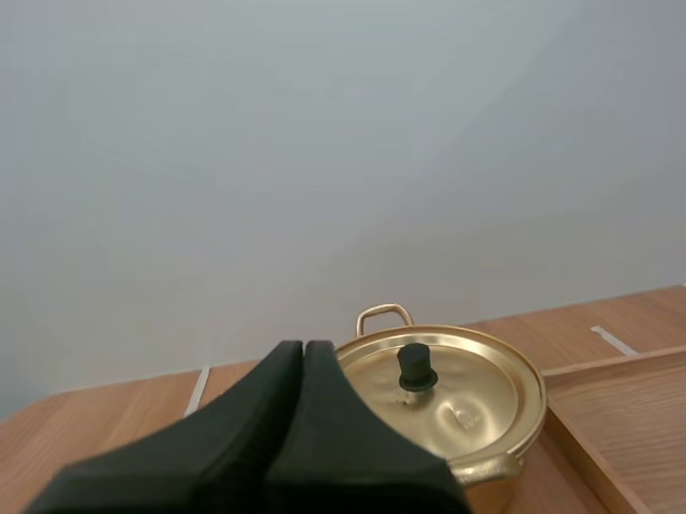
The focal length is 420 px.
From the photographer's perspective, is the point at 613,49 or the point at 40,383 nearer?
the point at 613,49

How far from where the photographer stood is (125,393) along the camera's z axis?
467 millimetres

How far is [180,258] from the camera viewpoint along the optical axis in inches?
17.86

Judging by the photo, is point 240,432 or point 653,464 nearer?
point 240,432

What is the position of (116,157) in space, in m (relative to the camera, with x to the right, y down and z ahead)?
(-0.234, -0.098, 0.413)

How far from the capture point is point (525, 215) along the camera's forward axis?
47.5 cm

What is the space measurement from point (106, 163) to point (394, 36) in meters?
0.31

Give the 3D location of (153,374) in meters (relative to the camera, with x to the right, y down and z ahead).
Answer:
(-0.234, 0.141, 0.493)

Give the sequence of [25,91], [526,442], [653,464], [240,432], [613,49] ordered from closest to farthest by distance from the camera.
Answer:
[240,432]
[526,442]
[653,464]
[25,91]
[613,49]

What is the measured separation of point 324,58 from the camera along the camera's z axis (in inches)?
15.82

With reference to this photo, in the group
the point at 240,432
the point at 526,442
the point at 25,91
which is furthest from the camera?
the point at 25,91

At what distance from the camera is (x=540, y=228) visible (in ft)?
1.58

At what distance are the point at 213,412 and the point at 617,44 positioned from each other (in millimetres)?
523

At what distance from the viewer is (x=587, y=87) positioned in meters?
0.44

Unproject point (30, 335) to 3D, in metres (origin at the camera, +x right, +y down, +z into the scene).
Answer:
(-0.360, 0.090, 0.463)

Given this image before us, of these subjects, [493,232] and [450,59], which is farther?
[493,232]

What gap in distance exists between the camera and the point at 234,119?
412 millimetres

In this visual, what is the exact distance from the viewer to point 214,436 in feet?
0.21

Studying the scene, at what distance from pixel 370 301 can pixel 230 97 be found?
0.868 feet

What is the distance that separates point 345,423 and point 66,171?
458 mm

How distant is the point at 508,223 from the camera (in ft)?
1.56

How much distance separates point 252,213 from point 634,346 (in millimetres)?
416

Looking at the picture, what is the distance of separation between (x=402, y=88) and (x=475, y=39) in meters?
0.09
